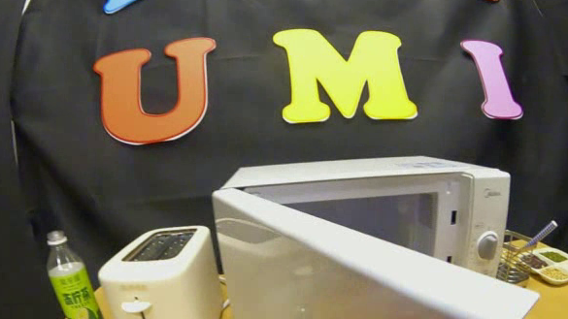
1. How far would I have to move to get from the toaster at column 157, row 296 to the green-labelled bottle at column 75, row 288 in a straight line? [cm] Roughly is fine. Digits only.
16
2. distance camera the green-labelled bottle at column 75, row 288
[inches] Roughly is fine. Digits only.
13
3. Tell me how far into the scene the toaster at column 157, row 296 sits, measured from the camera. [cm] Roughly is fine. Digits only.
29
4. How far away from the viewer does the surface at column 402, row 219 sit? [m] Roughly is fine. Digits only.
0.50
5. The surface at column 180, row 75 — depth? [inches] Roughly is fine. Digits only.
27
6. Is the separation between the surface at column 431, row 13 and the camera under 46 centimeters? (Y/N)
N
